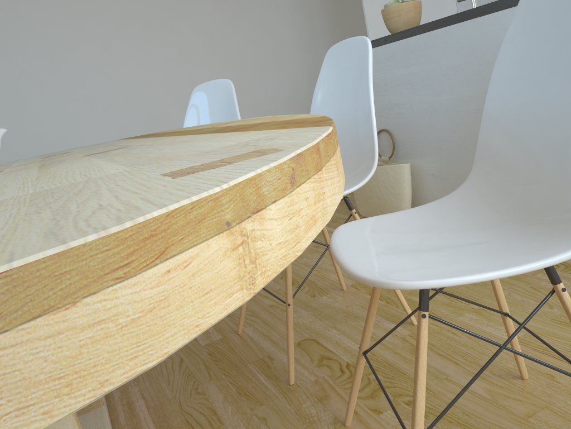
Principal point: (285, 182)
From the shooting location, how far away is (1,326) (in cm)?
18

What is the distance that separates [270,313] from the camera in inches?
71.8

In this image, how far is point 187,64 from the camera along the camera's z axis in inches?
183

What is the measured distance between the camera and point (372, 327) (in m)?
1.04

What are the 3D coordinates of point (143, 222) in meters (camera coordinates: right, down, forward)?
(-0.06, 0.02, 0.22)

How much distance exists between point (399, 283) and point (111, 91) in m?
4.15

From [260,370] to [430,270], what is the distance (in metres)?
0.86

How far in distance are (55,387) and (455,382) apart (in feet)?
3.99

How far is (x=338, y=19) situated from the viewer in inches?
209

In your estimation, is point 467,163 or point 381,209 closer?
point 467,163

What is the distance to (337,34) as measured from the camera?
210 inches

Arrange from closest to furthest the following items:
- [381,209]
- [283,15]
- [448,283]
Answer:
[448,283] → [381,209] → [283,15]

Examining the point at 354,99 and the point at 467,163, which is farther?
the point at 467,163

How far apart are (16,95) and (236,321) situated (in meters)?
3.25

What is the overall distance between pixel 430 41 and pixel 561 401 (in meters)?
1.57

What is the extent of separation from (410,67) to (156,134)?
1.34 m

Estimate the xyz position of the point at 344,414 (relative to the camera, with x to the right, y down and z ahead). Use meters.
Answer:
(0.14, 0.55, 1.19)

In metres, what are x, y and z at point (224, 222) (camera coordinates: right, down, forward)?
(-0.03, 0.02, 0.27)

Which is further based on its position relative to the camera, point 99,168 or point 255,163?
point 99,168

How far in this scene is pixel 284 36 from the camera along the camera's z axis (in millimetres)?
5052

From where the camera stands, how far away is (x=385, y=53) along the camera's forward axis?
2492 millimetres

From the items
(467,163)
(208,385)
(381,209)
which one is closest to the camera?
(208,385)

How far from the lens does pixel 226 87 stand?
226 centimetres
